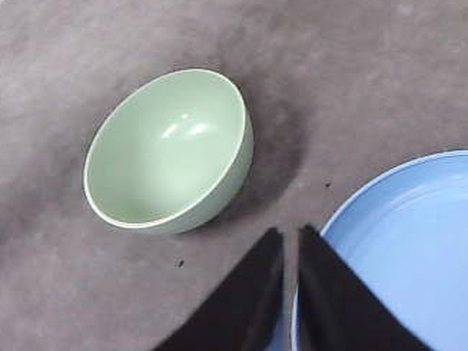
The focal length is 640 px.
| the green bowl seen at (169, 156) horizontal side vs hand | Left |
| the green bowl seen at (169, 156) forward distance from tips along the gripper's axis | 39 cm |
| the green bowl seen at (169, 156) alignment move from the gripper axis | 10 cm left, 18 cm down |
